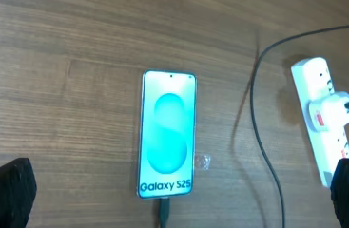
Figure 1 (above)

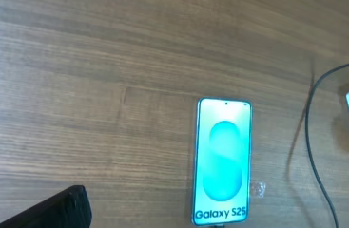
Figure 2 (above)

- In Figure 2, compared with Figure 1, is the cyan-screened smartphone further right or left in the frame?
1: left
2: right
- 2
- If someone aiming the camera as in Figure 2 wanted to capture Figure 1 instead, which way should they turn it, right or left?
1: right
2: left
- 1
